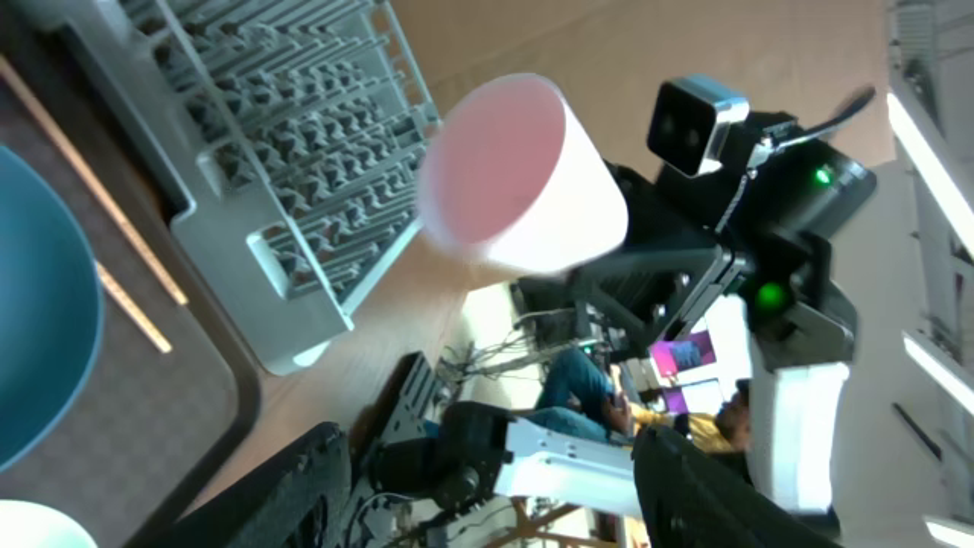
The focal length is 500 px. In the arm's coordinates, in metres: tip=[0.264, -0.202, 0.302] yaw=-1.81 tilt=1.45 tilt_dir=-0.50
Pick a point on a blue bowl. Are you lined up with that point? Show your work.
Blue bowl: at (52, 311)
Spot straight below the gripper: left of the picture
Offset right in the picture: about -0.002 m
Offset up in the picture: about 0.143 m
Picture right, in the arm's axes = (cos(yaw), sin(yaw)) = (cos(-1.81), sin(-1.81)) = (-0.237, -0.972)
Picture up, in the arm's axes = (-sin(yaw), cos(yaw)) = (0.972, -0.237)
Move = offset right * picture right + offset up * picture up = -0.002 * (-0.237, -0.972) + 0.143 * (0.972, -0.237) = (0.139, -0.032) m
Goal = tip + move = (0.264, -0.202) + (0.139, -0.032) = (0.403, -0.234) m
Length of the move = sqrt(0.139^2 + (-0.032)^2) = 0.143 m
Lined up (within 0.02 m)? 0.143 >= 0.02, so no
